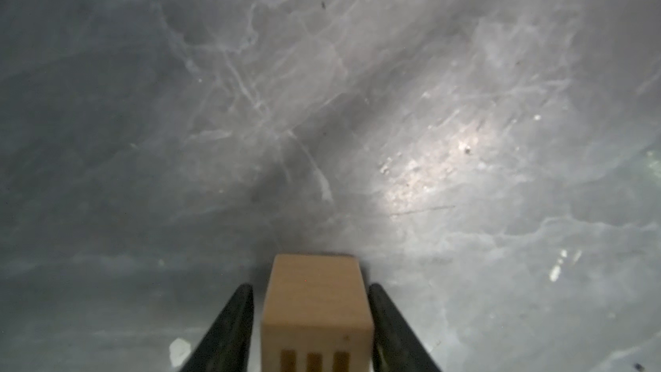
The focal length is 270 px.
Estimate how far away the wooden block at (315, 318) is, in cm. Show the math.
Actual size ≈ 2.9 cm
Opposite edges: (262, 318), (371, 318)
Size in the image = 371 - 262 = 109 px
Distance = focal length × actual size / size in the image = 270 × 2.9 / 109 = 7.2 cm
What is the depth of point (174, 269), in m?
0.097
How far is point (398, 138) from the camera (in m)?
0.087
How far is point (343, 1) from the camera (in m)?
0.079
